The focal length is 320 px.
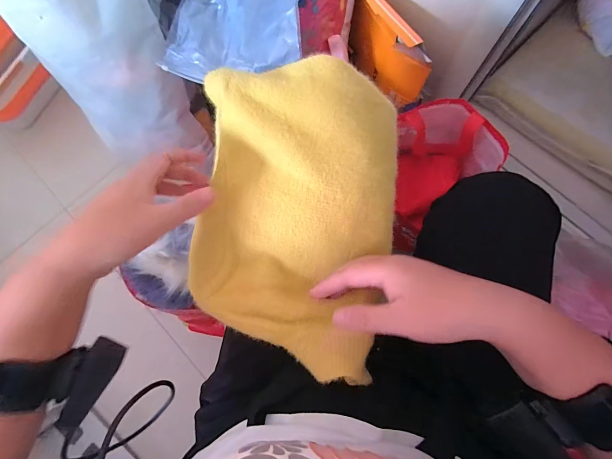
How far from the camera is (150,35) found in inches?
22.01

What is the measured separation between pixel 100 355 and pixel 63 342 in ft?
0.098

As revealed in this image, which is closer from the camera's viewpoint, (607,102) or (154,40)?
(154,40)

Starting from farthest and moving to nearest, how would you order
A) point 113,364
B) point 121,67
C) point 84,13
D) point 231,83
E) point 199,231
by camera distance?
1. point 121,67
2. point 84,13
3. point 199,231
4. point 231,83
5. point 113,364

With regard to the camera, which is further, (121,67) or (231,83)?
(121,67)

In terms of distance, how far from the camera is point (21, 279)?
0.233 m

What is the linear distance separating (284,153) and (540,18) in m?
0.824

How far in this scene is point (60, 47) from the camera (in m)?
0.523

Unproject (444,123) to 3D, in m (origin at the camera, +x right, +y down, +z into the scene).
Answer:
(0.249, -0.190, 0.573)

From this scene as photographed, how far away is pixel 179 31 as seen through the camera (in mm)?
574

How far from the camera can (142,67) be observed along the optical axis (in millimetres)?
581

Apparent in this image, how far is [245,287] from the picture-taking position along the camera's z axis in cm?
33.0

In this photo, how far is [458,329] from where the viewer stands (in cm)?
23.9

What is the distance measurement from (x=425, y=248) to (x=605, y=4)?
2.272 ft

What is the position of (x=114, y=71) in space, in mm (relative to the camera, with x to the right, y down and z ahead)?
(-333, -275, 555)

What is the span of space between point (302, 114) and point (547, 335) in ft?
0.877

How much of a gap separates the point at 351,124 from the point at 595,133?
0.653 m

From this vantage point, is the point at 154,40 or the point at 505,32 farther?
the point at 154,40

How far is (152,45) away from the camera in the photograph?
0.570 meters

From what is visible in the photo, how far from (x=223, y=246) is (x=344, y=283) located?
13.9 centimetres

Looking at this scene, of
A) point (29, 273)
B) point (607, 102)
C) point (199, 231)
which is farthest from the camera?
point (607, 102)

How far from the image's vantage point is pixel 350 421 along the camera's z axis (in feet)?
0.935

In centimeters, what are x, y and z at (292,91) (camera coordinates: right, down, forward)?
(-1.3, -13.3, 30.8)
